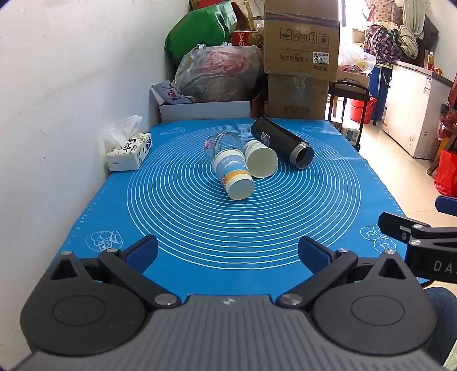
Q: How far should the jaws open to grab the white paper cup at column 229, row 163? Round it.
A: 0.06 meters
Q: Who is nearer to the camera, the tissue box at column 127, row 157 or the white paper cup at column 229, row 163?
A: The white paper cup
